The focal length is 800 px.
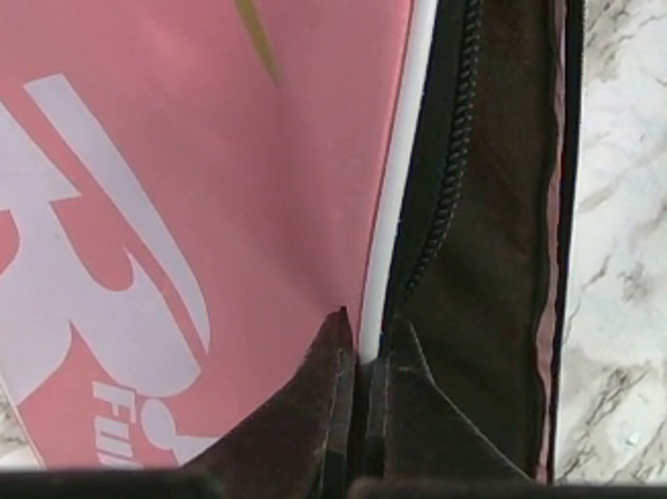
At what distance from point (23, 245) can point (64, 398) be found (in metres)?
0.051

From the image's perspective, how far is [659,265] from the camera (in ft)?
1.056

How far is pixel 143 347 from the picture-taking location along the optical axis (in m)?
0.253

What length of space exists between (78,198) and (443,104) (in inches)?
6.03

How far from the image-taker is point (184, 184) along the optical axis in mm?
227

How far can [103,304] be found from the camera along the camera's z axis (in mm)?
252

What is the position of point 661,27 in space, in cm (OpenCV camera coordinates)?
(12.9, -8.7, 30.1)

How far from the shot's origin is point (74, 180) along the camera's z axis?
241 millimetres

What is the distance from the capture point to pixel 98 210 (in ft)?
0.795

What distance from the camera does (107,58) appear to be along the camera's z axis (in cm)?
22.7

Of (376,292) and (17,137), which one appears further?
(17,137)

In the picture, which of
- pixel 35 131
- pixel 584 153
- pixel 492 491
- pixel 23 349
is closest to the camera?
pixel 492 491

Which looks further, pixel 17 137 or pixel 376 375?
pixel 17 137

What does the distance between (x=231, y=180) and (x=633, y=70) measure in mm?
177

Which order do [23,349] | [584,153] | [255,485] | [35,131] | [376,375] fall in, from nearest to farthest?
[255,485], [376,375], [35,131], [23,349], [584,153]

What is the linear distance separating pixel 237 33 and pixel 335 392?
0.124 meters

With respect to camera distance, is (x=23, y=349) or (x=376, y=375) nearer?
(x=376, y=375)

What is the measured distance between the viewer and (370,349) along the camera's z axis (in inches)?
4.84

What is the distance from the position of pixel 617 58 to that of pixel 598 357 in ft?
0.398

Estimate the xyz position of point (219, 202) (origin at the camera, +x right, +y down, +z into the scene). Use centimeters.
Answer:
(-3.0, -1.3, 21.9)

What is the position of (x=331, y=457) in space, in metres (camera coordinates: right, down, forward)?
(0.000, 0.022, 0.086)

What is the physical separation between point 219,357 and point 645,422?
19.8cm

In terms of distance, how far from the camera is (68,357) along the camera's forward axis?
0.849 ft
